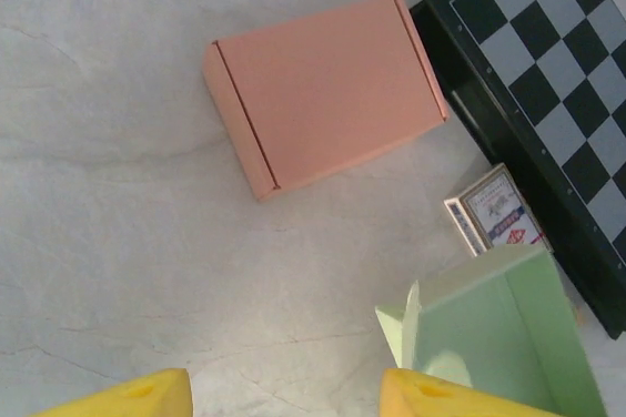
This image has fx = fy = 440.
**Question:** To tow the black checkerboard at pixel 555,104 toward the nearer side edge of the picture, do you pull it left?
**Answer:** no

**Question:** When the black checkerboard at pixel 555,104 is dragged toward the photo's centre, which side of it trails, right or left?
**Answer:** right

